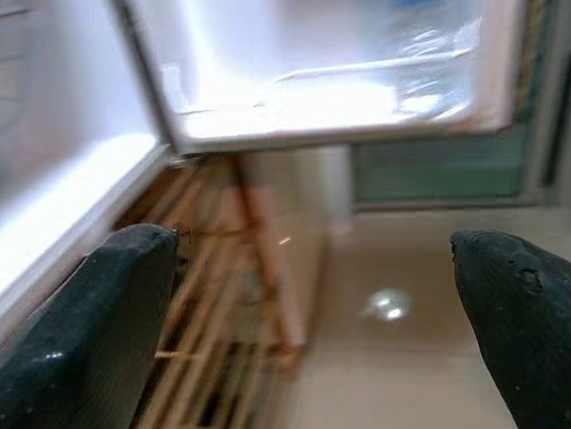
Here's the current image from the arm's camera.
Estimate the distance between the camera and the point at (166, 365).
approximately 52.2 centimeters
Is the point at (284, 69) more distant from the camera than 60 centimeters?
no
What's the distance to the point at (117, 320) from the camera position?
approximately 6.8 centimeters
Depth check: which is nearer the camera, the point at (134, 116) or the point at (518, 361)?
the point at (518, 361)
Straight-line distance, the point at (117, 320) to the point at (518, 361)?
approximately 7.1 centimeters
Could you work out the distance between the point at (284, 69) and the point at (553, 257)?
approximately 43.3 centimeters
